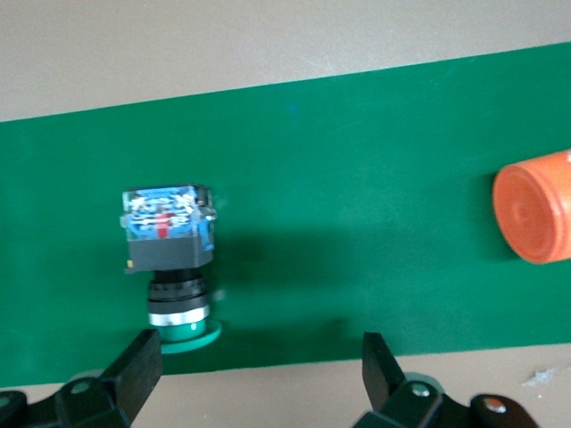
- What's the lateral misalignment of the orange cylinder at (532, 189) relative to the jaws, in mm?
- Around 114 mm to the right.
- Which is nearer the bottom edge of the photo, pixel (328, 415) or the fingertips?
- Pixel (328, 415) is nearer the bottom of the photo than the fingertips.
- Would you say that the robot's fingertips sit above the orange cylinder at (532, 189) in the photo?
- No.
